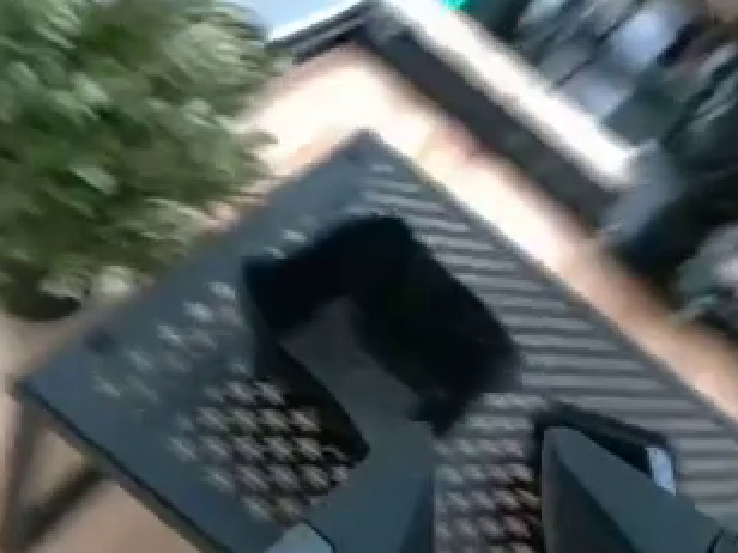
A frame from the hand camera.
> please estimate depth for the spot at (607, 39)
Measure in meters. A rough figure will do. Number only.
2.77
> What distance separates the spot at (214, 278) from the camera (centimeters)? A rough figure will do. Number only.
31
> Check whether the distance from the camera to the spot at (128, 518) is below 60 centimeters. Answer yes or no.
yes
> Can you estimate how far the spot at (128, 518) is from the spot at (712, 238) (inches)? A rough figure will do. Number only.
22
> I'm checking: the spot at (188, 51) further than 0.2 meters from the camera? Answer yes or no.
yes
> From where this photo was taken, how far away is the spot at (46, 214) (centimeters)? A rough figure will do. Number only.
32
